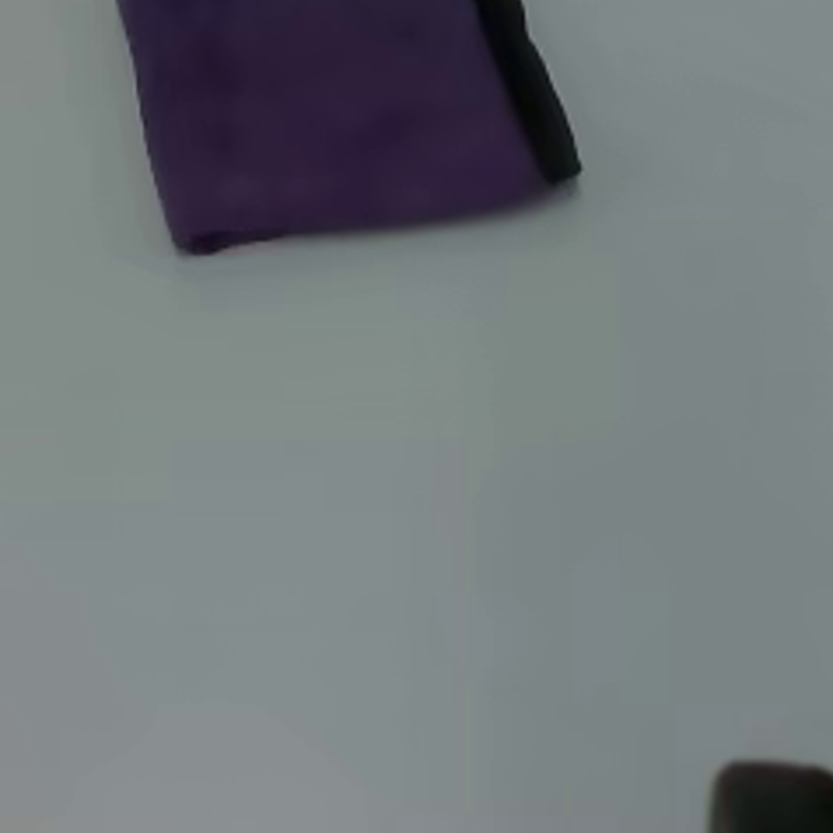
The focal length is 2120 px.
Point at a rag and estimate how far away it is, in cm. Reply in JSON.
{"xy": [337, 78], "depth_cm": 59.0}
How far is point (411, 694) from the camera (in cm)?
50.0
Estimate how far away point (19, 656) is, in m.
0.505
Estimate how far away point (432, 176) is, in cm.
57.4
